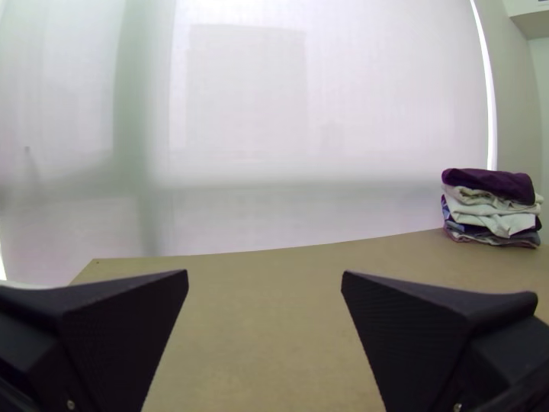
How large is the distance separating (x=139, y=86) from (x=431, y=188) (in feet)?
3.100

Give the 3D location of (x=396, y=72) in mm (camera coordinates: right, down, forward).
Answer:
(383, -418, 683)

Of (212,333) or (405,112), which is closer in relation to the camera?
(212,333)

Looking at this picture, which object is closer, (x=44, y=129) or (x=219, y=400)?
(x=219, y=400)

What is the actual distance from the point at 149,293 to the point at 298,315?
29.4cm

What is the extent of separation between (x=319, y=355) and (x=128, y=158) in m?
0.571

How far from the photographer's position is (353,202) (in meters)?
0.726

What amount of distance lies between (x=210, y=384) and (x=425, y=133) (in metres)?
0.897

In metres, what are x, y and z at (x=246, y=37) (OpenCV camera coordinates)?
(-0.066, -0.426, 0.565)

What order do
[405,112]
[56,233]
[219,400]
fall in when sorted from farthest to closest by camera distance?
1. [405,112]
2. [56,233]
3. [219,400]

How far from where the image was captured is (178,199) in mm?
610

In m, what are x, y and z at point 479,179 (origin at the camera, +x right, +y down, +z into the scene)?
(0.522, -0.069, 0.518)

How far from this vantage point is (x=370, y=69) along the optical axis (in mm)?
662

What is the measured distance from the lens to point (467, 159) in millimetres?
843

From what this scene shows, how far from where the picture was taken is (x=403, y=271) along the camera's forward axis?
17.58 inches

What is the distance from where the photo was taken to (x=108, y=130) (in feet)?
1.710

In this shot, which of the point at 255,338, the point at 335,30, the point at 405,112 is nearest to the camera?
the point at 255,338

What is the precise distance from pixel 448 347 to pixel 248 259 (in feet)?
1.636

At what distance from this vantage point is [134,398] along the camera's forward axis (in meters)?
0.057

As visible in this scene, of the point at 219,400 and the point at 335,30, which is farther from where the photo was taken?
the point at 335,30

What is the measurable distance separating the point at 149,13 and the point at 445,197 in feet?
3.113

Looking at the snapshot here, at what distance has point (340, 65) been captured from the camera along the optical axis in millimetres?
638

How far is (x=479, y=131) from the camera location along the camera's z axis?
0.845m
